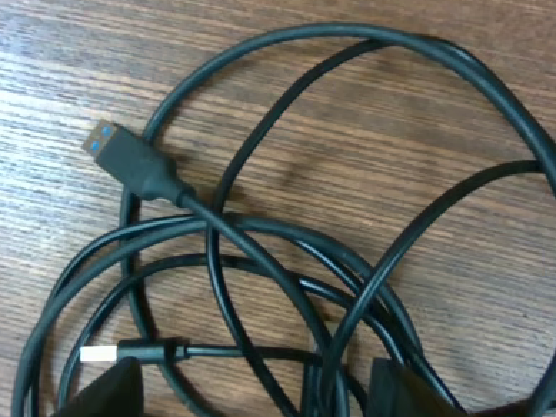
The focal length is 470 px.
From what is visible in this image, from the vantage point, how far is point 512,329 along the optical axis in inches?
5.85

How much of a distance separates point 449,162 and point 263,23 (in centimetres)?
7.4

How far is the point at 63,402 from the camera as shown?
5.89 inches

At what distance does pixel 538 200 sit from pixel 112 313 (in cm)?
14.2

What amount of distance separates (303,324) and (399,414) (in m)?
0.070

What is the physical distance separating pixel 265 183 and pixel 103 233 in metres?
0.056

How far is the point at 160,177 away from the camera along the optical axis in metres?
0.135

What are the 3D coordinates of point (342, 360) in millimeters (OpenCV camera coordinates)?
(20, 48, 146)

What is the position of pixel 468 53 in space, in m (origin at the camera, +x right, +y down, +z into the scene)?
(0.059, -0.048, 0.145)

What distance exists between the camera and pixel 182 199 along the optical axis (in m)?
0.132

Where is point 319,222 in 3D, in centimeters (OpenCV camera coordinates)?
(1.3, 0.4, 15.0)

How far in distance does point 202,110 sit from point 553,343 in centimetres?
13.5

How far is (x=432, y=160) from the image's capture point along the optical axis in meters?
0.149

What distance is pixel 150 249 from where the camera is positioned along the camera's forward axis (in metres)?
0.151

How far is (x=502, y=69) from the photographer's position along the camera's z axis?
14.9 centimetres

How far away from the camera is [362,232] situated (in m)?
0.149

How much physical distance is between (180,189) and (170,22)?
58 millimetres

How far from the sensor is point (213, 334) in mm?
150
